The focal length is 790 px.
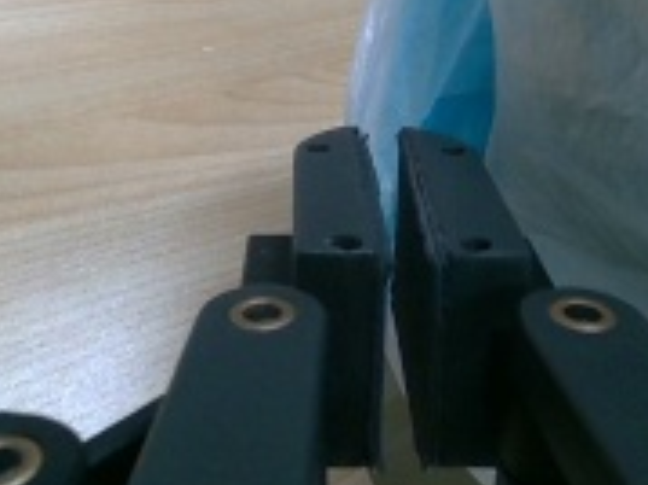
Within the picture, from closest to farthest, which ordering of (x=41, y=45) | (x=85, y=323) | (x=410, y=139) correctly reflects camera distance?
1. (x=410, y=139)
2. (x=85, y=323)
3. (x=41, y=45)

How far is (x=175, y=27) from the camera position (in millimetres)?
249

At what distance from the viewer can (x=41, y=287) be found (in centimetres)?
19.2

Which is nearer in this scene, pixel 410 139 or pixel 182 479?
pixel 182 479

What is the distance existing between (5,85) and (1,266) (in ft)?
0.185

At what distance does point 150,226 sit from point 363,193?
122 millimetres

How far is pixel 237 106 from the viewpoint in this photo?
0.241m

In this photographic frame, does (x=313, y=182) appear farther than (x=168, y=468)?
Yes

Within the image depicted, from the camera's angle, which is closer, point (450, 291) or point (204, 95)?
point (450, 291)

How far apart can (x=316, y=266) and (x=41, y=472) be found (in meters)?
0.037

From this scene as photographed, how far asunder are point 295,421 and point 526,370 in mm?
24

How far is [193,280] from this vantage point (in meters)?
0.207

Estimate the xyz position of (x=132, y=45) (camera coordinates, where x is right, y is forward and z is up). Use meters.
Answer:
(-0.059, 0.239, 0.060)

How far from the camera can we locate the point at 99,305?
0.640 ft

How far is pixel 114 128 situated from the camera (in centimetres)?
22.2

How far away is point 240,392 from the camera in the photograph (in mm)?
67

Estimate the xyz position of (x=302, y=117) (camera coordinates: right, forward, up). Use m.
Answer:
(-0.007, 0.248, 0.040)

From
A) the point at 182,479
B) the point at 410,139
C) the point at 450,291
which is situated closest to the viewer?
the point at 182,479

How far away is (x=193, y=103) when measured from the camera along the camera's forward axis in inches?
9.29

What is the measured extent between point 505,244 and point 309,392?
0.031 m

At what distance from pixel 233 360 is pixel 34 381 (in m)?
0.126

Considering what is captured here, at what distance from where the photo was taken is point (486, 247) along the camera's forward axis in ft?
0.286

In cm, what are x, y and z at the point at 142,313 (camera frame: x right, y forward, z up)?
(-4.5, 19.8, -1.8)
